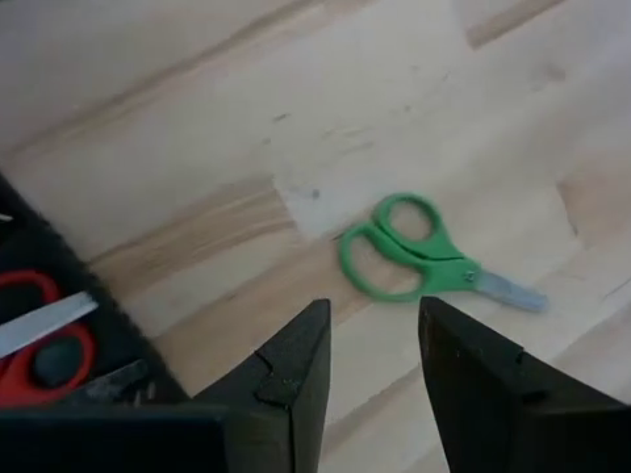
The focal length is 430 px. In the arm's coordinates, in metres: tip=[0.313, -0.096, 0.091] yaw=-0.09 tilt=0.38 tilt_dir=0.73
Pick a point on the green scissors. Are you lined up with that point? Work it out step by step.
Green scissors: at (448, 270)
Spot straight below the gripper: (304, 265)
Offset right in the image ≈ 0.076 m
Offset up in the image ≈ -0.005 m
Image right, in the arm's axes = (cos(yaw), sin(yaw)) = (cos(-0.09), sin(-0.09)) = (0.996, -0.090)
Image up, in the arm's axes = (-sin(yaw), cos(yaw)) = (0.090, 0.996)
Move = offset right × image right + offset up × image up = 0.076 × (0.996, -0.090) + (-0.005) × (0.090, 0.996) = (0.075, -0.012) m
New position = tip + move = (0.313, -0.096) + (0.075, -0.012) = (0.388, -0.108) m
Distance to move = √(0.075² + (-0.012)²) = 0.076 m
Lined up (within 0.02 m)? 0.076 ≥ 0.02, so no
